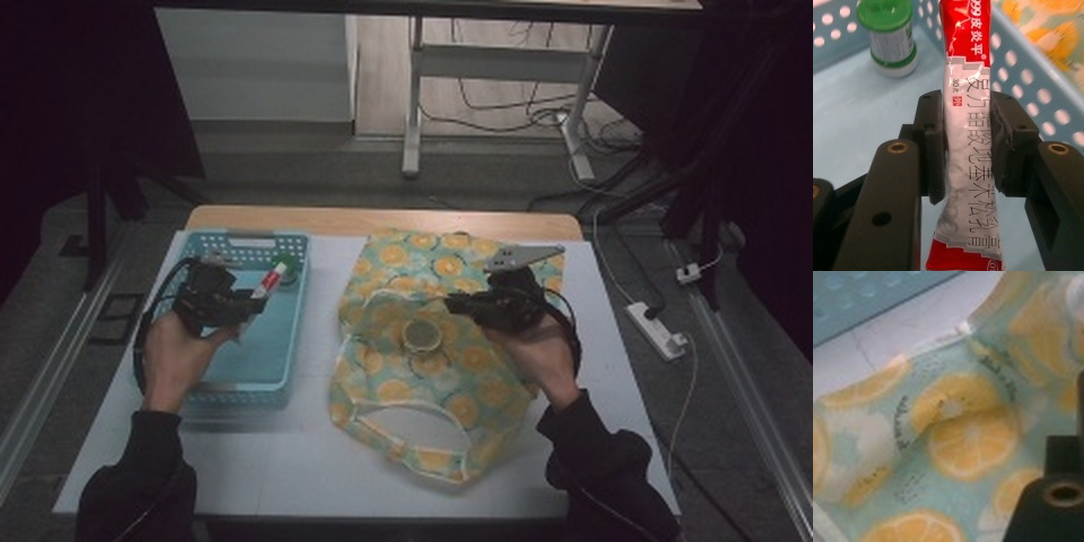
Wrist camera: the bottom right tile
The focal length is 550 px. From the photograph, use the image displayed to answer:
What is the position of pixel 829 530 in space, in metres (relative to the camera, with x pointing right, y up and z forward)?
(-0.051, -0.056, 0.271)

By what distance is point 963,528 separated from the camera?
9.96 inches

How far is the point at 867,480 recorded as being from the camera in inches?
10.84

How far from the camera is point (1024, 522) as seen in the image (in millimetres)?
68

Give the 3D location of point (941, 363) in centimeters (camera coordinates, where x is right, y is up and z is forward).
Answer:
(-0.3, 2.1, 27.2)

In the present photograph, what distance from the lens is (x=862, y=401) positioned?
0.270 meters

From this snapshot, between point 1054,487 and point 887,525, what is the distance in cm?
19.8

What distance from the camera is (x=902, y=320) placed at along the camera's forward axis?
346mm

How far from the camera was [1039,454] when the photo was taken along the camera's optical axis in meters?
0.262

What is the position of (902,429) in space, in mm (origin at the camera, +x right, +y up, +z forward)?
(-19, -10, 266)

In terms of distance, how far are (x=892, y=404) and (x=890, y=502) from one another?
46 millimetres

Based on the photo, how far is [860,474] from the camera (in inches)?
10.72

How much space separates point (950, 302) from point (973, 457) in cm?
11.6

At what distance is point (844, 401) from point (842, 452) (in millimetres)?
23

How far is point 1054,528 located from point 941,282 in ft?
0.997

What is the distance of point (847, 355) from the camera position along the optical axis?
1.120 ft

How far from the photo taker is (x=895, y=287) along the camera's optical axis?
340 millimetres
